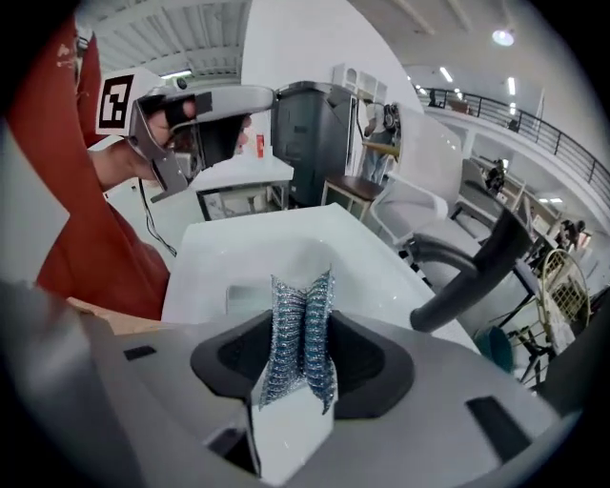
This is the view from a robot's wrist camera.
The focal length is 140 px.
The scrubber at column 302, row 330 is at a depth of 0.09 m.
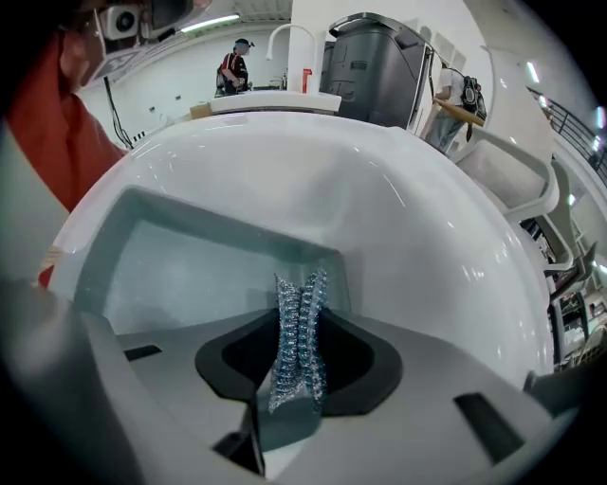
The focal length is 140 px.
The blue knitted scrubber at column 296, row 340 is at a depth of 0.08 m.
